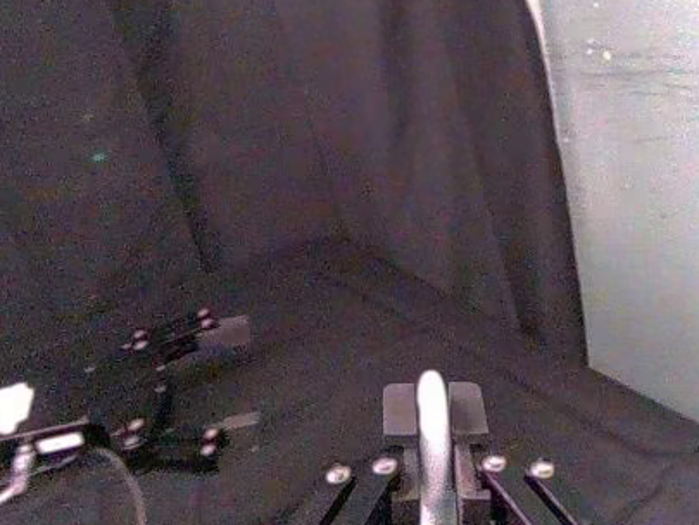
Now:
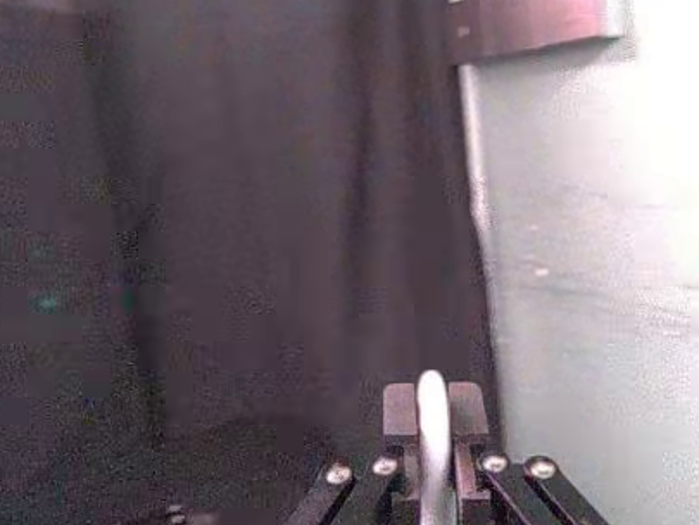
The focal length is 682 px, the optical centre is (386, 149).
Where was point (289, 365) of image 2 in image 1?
[337, 184]
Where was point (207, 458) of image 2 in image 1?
[262, 280]
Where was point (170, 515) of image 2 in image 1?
[198, 318]
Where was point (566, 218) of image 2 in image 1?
out of view
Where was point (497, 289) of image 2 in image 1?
[558, 83]
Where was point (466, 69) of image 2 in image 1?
out of view
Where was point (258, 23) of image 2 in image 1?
out of view
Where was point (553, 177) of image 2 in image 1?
out of view
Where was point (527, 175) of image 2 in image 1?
out of view
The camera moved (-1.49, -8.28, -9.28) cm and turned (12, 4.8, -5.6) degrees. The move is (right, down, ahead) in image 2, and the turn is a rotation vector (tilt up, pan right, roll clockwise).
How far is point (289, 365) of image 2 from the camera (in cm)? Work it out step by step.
Match in image 1: (337, 184)
Lens distortion: small
With the camera's turn undone = (337, 184) rotated by (-12, -4.8, 5.6) degrees = (266, 324)
Parallax in y = 324 - 365 = -41 px
Pixels from centre = 324 - 149 = 175 px
Depth = (focal length * move down - pixels from centre * move ahead) / parallax = (682 * (-8.28) - 175 * (-9.28)) / (-41) = (-5646.96 - (-1624)) / (-41) = -4022.96 / (-41) = 98.1 cm
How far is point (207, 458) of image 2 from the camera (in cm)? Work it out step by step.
Match in image 1: (262, 280)
Lens distortion: small
With the camera's turn undone = (262, 280) rotated by (-12, -4.8, 5.6) degrees = (171, 424)
Parallax in x = 171 - 207 = -36 px
Pixels from centre = 171 - 386 = -215 px
Depth = (focal length * move right - pixels from centre * move ahead) / parallax = (682 * (-1.49) - (-215) * (-9.28)) / (-36) = (-1016.18 - 1995.2) / (-36) = -3011.38 / (-36) = 83.6 cm
